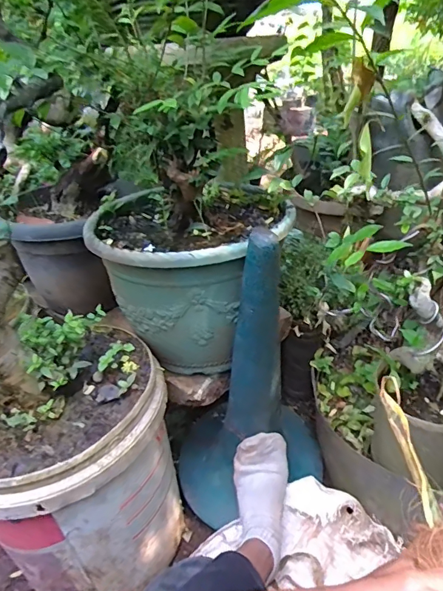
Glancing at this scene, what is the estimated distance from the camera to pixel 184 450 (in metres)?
0.891

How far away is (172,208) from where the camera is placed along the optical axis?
0.684 metres

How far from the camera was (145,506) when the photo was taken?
63.6cm

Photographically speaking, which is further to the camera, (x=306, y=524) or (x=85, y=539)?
(x=306, y=524)

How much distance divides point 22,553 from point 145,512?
158 millimetres

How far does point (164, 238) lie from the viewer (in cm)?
67.1

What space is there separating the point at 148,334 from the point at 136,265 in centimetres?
13.2

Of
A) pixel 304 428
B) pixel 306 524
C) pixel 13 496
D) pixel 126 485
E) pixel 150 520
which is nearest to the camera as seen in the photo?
pixel 13 496

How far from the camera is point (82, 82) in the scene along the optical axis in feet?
3.014

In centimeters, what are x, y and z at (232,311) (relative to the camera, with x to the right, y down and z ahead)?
(1.6, 2.3, 64.5)

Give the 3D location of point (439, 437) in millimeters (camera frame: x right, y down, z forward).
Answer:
(291, 189, 584)

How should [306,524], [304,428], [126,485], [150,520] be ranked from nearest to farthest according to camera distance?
[126,485]
[150,520]
[306,524]
[304,428]

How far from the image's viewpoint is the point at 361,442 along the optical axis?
771 millimetres

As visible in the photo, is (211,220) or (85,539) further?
(211,220)

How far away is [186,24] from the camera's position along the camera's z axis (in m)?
0.518

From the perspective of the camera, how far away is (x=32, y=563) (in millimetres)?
604

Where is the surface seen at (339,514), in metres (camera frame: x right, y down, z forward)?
(0.192, 0.354, 0.720)

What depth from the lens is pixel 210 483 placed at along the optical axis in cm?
82.4

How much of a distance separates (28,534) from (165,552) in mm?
261

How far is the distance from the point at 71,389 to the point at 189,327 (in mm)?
184

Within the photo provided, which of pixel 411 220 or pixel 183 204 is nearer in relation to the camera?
pixel 411 220

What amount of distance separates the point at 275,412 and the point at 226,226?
0.314 meters

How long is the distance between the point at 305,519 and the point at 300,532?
2.4 centimetres
